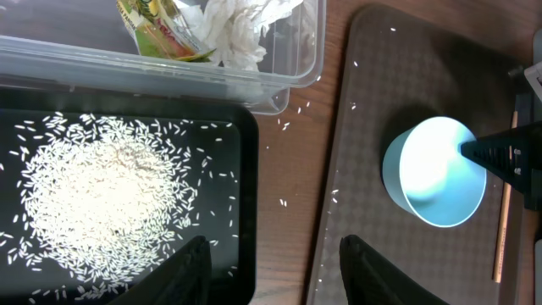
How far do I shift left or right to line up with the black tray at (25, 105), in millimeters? 212 millimeters left
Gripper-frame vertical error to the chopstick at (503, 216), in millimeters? 172 millimeters down
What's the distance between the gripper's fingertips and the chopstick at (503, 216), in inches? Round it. 17 inches
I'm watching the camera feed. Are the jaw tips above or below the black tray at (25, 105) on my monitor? below
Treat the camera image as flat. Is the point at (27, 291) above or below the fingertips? below
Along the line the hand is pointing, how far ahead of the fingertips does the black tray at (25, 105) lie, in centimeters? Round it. 16 centimeters
